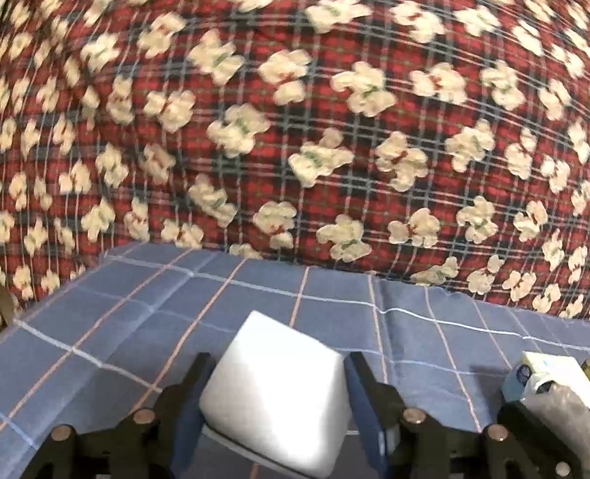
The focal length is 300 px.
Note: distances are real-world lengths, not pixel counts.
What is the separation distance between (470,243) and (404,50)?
0.283 meters

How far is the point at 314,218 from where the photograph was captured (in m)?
0.394

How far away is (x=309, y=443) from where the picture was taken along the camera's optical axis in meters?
0.085

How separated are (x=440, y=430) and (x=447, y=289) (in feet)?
1.339

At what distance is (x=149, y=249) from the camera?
417 mm

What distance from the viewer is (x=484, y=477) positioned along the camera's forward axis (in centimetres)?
4.5

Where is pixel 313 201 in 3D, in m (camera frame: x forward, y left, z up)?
(0.384, -0.025, 0.050)

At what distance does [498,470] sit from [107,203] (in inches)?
22.36

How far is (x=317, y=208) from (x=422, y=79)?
0.739 feet

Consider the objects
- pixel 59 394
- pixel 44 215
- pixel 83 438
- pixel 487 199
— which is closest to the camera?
pixel 83 438

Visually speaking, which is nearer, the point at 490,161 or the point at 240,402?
the point at 240,402

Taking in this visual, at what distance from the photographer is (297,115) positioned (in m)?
0.343

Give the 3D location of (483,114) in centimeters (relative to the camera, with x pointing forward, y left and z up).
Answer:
(31.3, -25.2, 17.8)

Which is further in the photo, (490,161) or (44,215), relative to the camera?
(44,215)

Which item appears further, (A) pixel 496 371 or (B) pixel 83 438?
(A) pixel 496 371

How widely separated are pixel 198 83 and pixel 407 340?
40.1 centimetres

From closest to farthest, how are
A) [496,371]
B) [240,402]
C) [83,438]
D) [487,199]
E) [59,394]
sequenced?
[83,438], [240,402], [59,394], [496,371], [487,199]

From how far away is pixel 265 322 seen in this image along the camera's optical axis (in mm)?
117

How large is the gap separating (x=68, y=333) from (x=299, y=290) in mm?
266

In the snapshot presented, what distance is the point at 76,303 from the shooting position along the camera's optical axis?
0.252 m

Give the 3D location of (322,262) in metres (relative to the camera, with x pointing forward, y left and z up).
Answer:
(0.427, -0.041, -0.034)

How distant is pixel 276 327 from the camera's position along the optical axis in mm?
116

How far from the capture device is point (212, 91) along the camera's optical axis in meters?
0.340
